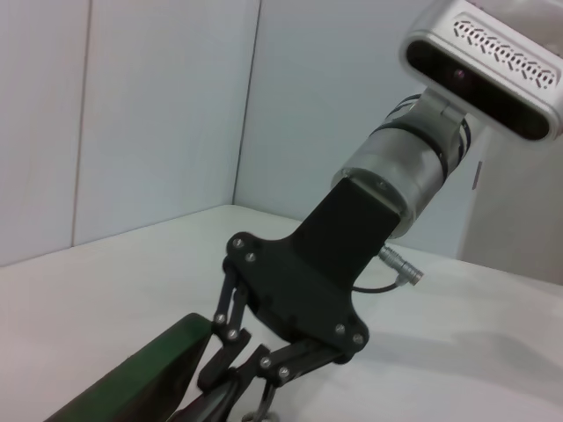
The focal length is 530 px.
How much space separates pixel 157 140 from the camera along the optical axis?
70.2cm

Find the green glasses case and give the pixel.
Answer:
[132,379]

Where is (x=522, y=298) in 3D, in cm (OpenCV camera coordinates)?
(31.1, 10.8, 68.4)

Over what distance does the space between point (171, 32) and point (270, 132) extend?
0.285 m

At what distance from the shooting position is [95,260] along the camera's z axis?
0.584 metres

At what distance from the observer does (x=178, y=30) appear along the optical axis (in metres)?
0.692

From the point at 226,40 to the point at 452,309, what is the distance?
19.93 inches

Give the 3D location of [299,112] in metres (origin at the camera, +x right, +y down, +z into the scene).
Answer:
(0.040, -0.170, 0.897)

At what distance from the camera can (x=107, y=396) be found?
216mm

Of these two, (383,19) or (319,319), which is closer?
(319,319)

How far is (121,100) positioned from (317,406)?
41.3 cm

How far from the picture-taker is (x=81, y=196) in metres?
0.595

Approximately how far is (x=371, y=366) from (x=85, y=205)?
0.359 meters

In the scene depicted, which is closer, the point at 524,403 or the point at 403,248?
the point at 524,403

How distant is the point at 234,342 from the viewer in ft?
0.938

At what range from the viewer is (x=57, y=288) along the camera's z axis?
0.502 m

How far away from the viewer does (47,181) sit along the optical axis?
1.788 ft

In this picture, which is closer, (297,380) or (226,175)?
(297,380)
